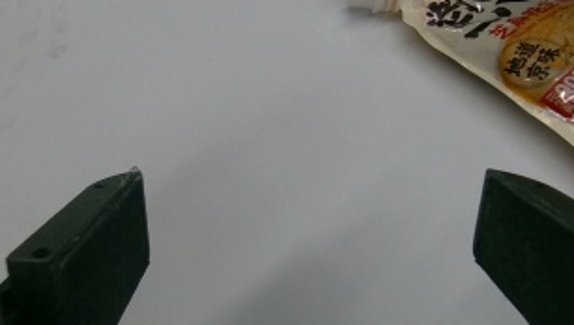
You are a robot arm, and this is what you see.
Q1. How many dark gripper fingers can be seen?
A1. Two gripper fingers.

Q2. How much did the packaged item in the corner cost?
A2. The photo doesn't show its price, so I can't tell.

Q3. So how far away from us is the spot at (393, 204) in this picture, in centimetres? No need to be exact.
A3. 16cm or so.

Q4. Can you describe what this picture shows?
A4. Two dark gripper fingers reach in over a plain pale grey surface, with part of a colourful pouch printed with Chinese characters at the top right.

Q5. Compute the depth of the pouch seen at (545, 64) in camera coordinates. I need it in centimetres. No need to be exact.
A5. I'd estimate 17cm.

